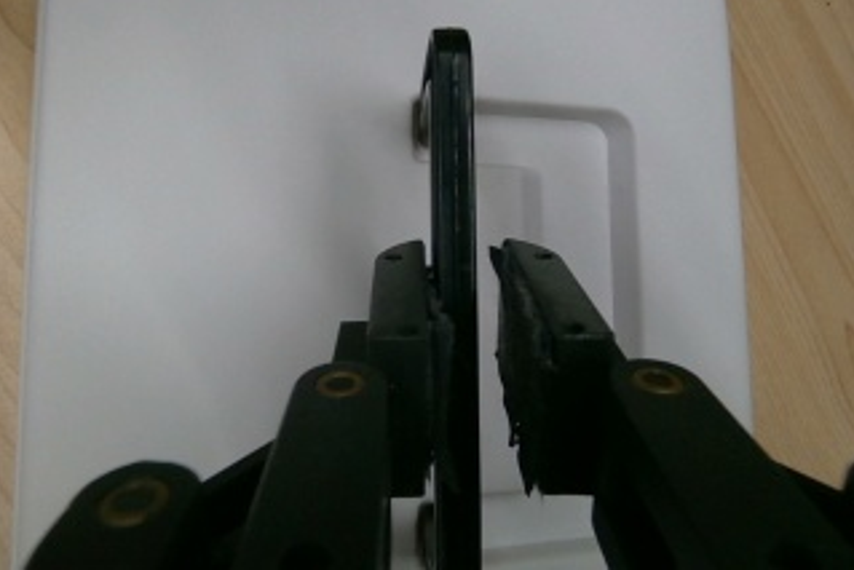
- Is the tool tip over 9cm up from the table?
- No.
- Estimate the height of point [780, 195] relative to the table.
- 0.0cm.
